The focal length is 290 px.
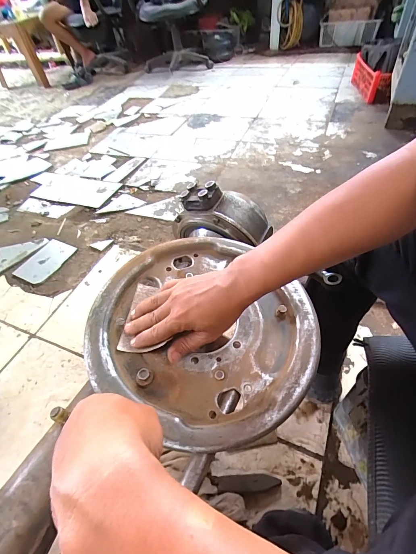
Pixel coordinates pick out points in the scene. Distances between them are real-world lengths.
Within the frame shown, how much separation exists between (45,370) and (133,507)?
0.735 m

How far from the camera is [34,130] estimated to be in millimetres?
1668

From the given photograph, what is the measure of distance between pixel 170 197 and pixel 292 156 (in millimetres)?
593

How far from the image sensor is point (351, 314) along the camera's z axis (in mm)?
534

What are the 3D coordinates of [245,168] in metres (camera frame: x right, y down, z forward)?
(0.168, -0.492, 1.313)

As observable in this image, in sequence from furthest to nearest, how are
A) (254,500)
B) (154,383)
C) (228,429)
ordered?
1. (254,500)
2. (154,383)
3. (228,429)

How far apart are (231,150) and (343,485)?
1339 mm

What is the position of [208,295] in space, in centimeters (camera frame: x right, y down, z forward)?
(0.0, 2.1, 33.2)

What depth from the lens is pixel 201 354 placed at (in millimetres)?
369

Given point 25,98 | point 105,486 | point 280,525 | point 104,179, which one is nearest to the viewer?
point 105,486

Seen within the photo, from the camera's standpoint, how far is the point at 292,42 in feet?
6.732

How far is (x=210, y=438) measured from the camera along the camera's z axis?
30.4cm

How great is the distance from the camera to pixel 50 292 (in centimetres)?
90.4

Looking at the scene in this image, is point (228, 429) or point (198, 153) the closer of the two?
point (228, 429)

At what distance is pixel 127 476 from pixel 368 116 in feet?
5.778

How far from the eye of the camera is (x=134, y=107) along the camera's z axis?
1.829m

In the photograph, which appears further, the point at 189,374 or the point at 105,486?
the point at 189,374

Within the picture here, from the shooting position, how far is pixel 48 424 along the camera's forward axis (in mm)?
656

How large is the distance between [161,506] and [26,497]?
0.866ft

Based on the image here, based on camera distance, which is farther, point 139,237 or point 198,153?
point 198,153

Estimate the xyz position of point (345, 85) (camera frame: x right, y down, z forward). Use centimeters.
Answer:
(75.1, -104.6, 158.6)

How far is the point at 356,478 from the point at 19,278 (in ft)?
3.426

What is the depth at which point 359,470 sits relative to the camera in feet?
1.789
